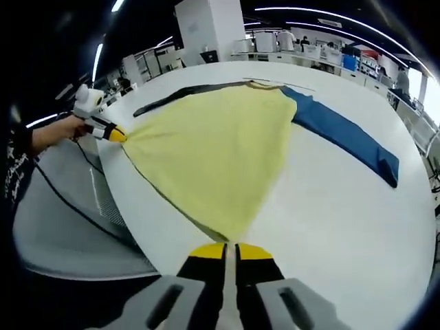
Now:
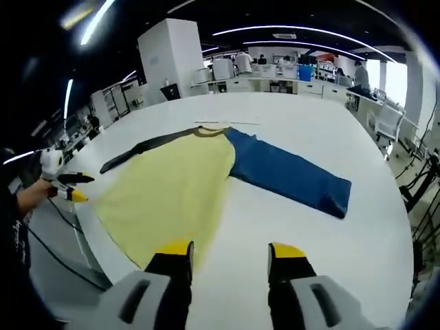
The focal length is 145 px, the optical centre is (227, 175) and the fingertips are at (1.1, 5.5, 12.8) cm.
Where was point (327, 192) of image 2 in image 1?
[382, 160]
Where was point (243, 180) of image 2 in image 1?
[306, 128]
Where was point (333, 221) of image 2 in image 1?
[388, 187]
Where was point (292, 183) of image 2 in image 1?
[352, 142]
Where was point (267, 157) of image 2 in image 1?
[326, 116]
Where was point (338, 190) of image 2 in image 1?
[390, 162]
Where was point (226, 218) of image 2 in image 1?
[293, 158]
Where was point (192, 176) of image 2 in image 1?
[248, 119]
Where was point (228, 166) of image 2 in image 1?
[290, 114]
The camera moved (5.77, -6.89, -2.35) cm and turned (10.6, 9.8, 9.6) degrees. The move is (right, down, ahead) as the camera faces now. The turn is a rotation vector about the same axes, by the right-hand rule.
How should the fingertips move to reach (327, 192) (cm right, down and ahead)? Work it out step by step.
Same point in image 1: (382, 160)
Lens distortion: too large to triangulate
Depth: about 21.6 cm
Right of the camera: about 18.0 cm
Down from the camera: about 3.1 cm
From the fingertips = (right, down, depth) - fingertips = (18.0, 3.1, 21.6) - (1.1, 5.5, 12.8) = (16.9, -2.4, 8.8) cm
Would closing now pinch that exact spot? no
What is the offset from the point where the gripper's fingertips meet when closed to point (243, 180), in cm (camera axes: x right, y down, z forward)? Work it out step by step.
Same point in image 1: (306, 128)
Lens distortion: too large to triangulate
Depth: about 28.2 cm
Right of the camera = (x - centre x) * depth / focal length = (243 - 227) * 28.2 / 145 = 3.1 cm
Down from the camera = (y - centre y) * depth / focal length = (180 - 175) * 28.2 / 145 = 1.0 cm
From the fingertips = (right, down, depth) - fingertips = (3.1, 1.0, 28.2) - (1.1, 5.5, 12.8) = (2.0, -4.5, 15.4) cm
Would closing now pinch that exact spot? no
